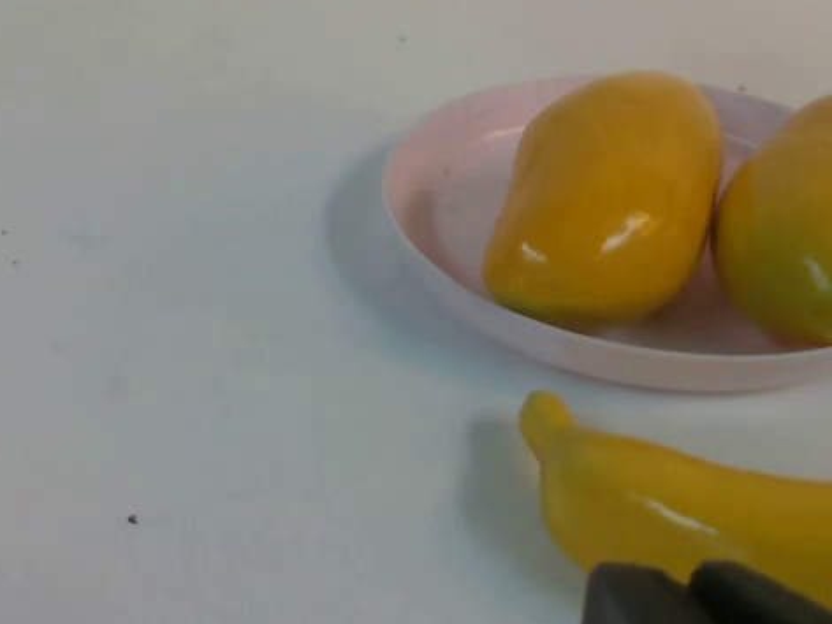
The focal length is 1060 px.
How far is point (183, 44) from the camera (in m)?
0.52
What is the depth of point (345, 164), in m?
0.42
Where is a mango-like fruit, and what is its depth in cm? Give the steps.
Pixel: (604, 224)
Edges: (515, 169), (708, 228)
Size in pixels = √((708 − 515)² + (228 − 169)²) = 202 px
True size ≈ 6.0 cm
Depth = focal length × true size / size in pixels = 1060 × 6.0 / 202 = 31.5 cm
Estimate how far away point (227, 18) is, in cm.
53.7
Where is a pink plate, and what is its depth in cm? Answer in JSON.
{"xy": [447, 174], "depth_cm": 40.8}
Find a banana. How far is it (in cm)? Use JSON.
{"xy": [627, 500], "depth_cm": 24.6}
